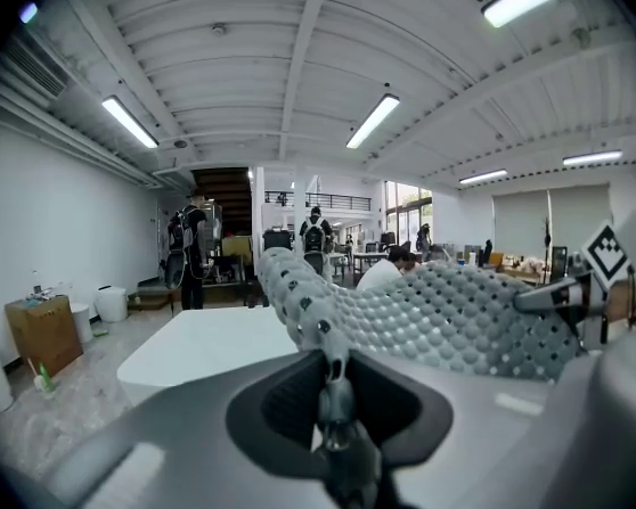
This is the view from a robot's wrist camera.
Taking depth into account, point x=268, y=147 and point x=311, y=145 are 0.81 m apart.
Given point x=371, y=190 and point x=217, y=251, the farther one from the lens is point x=371, y=190.
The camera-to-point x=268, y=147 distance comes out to 2.93 m.
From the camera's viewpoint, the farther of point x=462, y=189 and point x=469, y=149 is point x=462, y=189.
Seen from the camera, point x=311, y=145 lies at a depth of 2.92 m.
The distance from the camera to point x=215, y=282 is 2.84 m.
